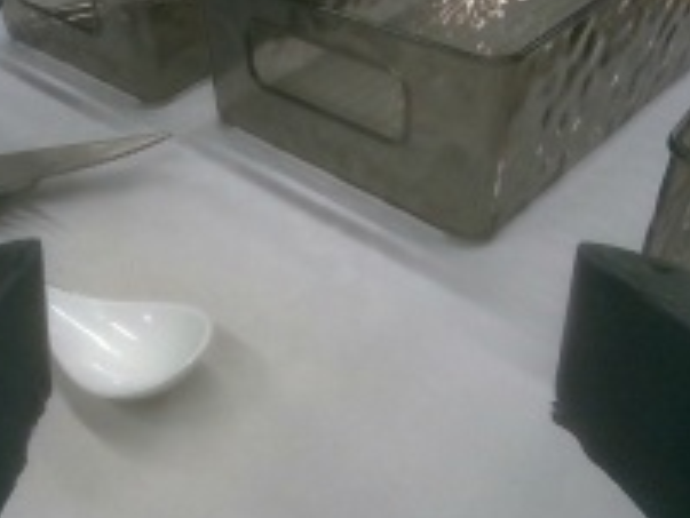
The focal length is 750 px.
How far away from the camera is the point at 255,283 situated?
0.896 ft

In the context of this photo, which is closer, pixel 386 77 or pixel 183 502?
pixel 183 502

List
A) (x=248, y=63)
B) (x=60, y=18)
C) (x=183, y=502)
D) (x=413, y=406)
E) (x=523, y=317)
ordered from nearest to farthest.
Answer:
(x=183, y=502) → (x=413, y=406) → (x=523, y=317) → (x=248, y=63) → (x=60, y=18)

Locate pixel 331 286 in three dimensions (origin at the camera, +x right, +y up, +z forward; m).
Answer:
(-0.006, -0.010, 0.271)

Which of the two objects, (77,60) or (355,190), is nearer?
(355,190)

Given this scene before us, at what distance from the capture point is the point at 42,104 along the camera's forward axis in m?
0.371

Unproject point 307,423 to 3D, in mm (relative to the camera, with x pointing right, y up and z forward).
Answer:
(-12, -50, 228)

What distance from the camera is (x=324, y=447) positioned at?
22.1 cm

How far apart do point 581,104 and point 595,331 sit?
216 millimetres

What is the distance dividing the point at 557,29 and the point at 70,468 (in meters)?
0.206

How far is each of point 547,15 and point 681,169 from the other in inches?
10.05

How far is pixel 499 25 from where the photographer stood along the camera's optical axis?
0.421 metres

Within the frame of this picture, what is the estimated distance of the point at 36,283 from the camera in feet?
0.292

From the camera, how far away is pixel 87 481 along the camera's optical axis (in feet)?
0.689

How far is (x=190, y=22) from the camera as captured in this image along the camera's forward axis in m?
0.357

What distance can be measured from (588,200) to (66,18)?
270 mm

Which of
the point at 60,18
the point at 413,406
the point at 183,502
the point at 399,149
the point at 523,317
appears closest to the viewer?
the point at 183,502

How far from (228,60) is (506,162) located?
132 mm

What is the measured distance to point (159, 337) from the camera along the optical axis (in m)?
0.242

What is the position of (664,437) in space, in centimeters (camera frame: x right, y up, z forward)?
(3.4, -1.9, 8.7)

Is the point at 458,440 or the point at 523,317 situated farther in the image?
the point at 523,317

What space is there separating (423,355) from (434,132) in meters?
0.078

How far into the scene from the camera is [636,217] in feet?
0.982
